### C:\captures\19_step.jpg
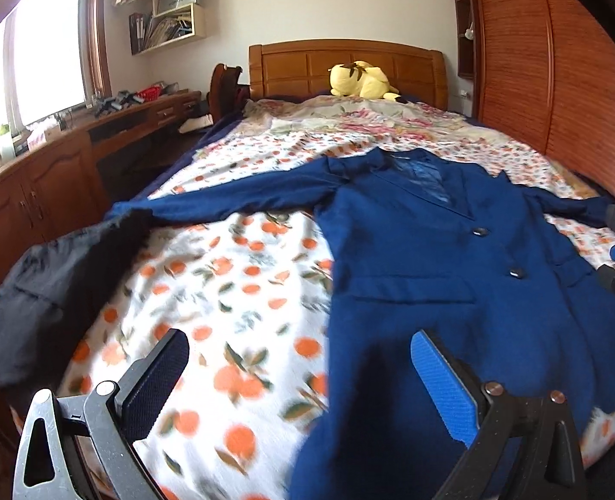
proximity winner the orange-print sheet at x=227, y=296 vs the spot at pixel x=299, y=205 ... The orange-print sheet at x=227, y=296.
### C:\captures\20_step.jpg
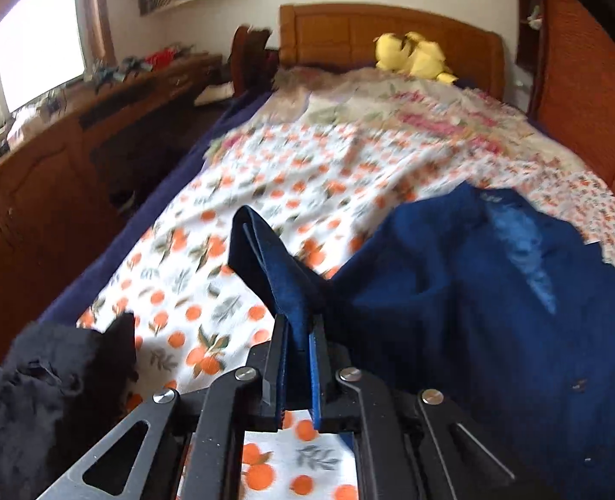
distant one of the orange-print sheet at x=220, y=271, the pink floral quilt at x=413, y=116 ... The pink floral quilt.
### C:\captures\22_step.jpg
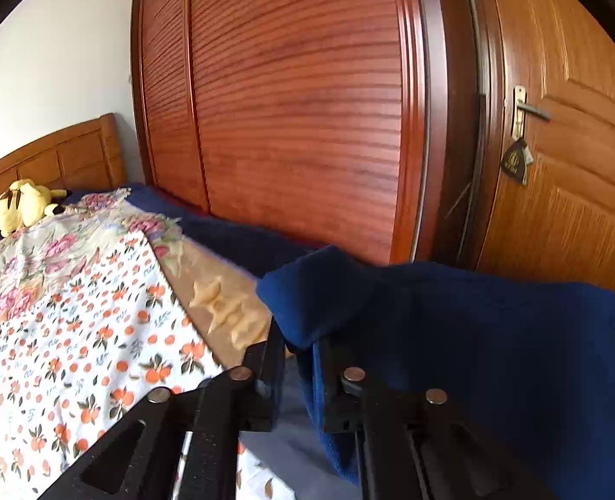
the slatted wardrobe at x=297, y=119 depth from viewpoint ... 18 inches.
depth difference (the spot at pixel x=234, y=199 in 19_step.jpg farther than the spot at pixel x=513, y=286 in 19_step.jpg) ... 8 inches.
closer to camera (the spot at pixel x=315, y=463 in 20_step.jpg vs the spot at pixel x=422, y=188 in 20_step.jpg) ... The spot at pixel x=315, y=463 in 20_step.jpg.
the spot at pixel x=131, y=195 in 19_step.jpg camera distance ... 43 inches.
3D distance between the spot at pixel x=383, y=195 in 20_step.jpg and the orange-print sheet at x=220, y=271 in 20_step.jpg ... 9 inches.
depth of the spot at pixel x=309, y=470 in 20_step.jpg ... 6 inches.
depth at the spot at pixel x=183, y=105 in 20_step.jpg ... 42 inches.
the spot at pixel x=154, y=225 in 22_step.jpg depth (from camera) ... 25 inches.
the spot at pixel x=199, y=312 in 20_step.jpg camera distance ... 10 inches.
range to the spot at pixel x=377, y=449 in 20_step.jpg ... 2 inches.
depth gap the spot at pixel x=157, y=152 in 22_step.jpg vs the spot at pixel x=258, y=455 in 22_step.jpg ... 36 inches.
